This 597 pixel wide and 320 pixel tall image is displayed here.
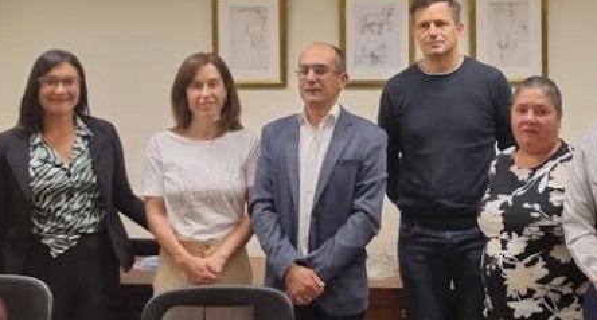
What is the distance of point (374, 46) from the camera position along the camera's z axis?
12.6ft

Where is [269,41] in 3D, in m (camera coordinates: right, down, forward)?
(-0.14, -0.61, 3.95)

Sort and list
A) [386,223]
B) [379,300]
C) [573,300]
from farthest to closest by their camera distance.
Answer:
[386,223] → [379,300] → [573,300]

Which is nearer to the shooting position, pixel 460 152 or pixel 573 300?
pixel 573 300

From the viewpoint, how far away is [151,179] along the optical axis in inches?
108

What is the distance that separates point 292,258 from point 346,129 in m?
0.49

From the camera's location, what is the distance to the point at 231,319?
2.36 metres

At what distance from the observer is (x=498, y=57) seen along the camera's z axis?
147 inches

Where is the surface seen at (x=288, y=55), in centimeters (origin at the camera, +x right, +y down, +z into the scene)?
(-5, -53, 395)

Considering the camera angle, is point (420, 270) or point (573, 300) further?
point (420, 270)

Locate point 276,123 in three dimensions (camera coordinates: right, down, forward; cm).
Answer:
(-8, -13, 274)

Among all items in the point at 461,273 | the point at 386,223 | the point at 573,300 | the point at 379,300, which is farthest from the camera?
the point at 386,223

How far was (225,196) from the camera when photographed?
267cm

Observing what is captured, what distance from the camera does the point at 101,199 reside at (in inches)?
108

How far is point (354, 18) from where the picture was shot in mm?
3867

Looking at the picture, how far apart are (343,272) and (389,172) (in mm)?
544

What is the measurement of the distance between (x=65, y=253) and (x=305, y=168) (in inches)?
34.1

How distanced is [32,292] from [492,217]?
4.52 feet

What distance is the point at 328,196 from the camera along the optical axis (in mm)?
2592

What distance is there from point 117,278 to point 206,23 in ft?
5.57

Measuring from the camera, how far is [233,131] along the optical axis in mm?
2784

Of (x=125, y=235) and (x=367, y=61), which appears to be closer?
(x=125, y=235)

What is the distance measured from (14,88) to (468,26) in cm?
242
